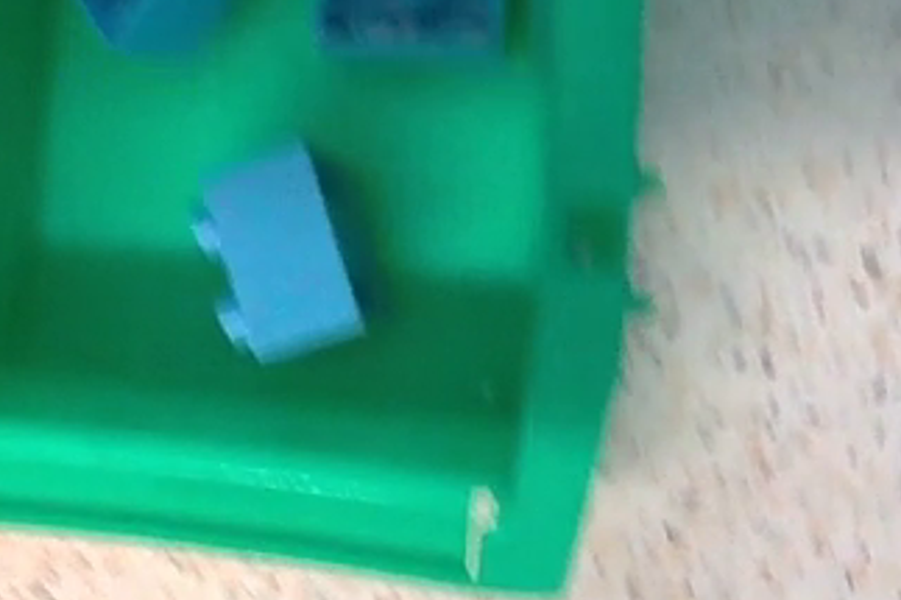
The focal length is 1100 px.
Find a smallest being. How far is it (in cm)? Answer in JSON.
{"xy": [283, 249], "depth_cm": 17.9}
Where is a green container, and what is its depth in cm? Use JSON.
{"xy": [255, 467], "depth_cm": 17.1}
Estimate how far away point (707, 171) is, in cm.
19.6
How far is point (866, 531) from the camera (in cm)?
19.3
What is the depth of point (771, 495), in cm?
19.6
